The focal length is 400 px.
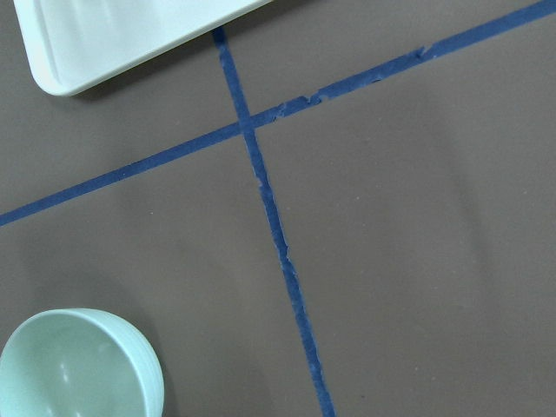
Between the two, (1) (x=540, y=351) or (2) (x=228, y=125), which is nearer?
(1) (x=540, y=351)

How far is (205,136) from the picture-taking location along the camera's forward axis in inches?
12.51

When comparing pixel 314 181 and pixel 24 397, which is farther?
pixel 24 397

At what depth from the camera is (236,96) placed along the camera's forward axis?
1.016 ft

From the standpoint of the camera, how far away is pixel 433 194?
0.894 feet

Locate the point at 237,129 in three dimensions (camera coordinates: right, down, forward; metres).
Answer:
(-0.032, -0.060, 0.310)

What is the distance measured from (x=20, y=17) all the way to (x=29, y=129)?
0.325 ft

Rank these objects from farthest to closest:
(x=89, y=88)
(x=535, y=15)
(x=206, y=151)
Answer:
(x=89, y=88)
(x=206, y=151)
(x=535, y=15)

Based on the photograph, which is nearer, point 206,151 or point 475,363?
point 475,363

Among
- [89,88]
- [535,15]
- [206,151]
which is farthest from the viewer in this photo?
[89,88]

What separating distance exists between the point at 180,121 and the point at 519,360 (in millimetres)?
297

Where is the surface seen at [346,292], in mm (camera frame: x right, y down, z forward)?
(49, 62, 290)

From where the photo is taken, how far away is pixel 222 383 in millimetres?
319

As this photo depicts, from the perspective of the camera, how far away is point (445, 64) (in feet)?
0.881

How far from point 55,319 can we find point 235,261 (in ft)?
0.477

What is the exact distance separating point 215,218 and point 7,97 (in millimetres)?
236

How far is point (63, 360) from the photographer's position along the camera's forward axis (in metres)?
0.345

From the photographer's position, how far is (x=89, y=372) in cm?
34.3

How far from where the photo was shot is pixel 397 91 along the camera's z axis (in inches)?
10.92

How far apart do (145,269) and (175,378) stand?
0.093 meters

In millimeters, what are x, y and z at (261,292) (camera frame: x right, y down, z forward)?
(-14, 65, 309)

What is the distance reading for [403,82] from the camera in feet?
0.906

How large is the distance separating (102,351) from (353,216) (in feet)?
0.781
